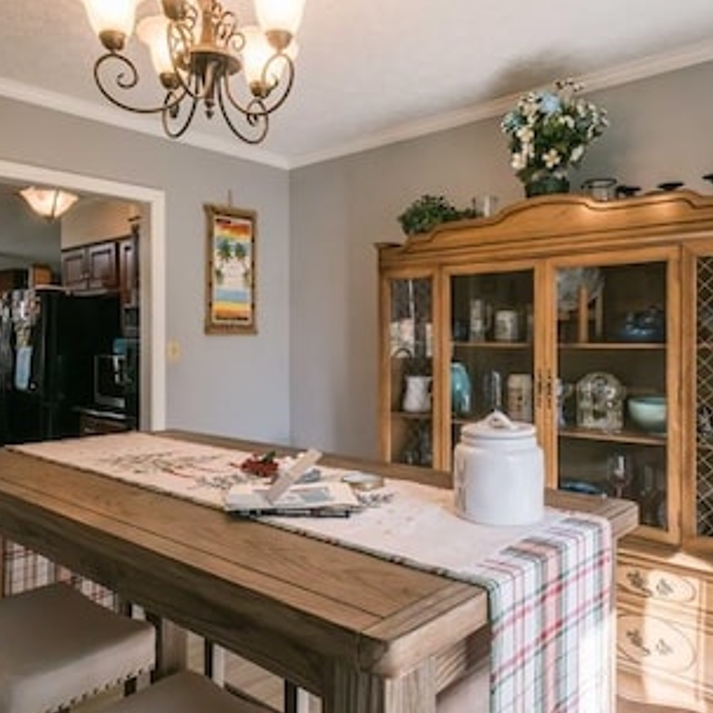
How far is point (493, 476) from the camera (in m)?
1.13
